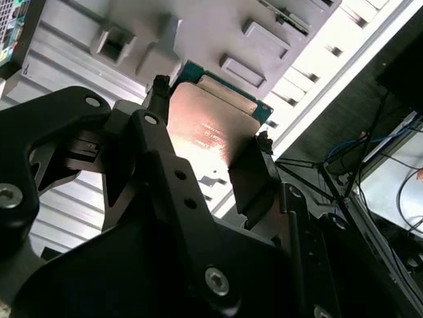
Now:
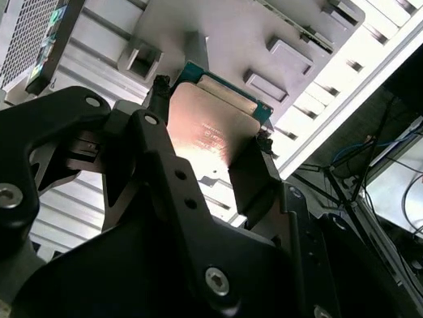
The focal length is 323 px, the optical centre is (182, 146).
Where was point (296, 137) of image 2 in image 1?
[276, 125]
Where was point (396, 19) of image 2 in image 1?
[375, 0]
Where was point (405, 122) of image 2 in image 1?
[399, 117]
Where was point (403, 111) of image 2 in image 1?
[397, 107]
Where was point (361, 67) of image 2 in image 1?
[340, 52]
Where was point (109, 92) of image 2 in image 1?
[86, 80]
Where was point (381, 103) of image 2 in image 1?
[374, 98]
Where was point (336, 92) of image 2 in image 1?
[316, 78]
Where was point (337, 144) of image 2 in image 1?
[331, 141]
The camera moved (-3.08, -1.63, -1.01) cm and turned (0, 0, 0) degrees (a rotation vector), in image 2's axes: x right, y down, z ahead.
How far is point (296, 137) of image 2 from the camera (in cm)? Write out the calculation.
Same point in image 1: (276, 125)
Lens distortion: small
Without the rotation = (276, 125) rotated by (0, 0, 0) degrees = (276, 125)
Disparity in x = 276 − 296 = -20 px
Pixels from centre = 276 − 182 = 94 px
Depth = (focal length × move right − pixels from centre × move ahead) / disparity = (323 × (-3.08) − 94 × (-1.01)) / (-20) = (-994.84 − (-94.94)) / (-20) = -899.9 / (-20) = 45.0 cm
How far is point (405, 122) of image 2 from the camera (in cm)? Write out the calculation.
Same point in image 1: (399, 117)
Lens distortion: small
Without the rotation = (399, 117) rotated by (0, 0, 0) degrees = (399, 117)
Disparity in x = 399 − 405 = -6 px, too small to triangulate
Depth ≈ 137.3 cm
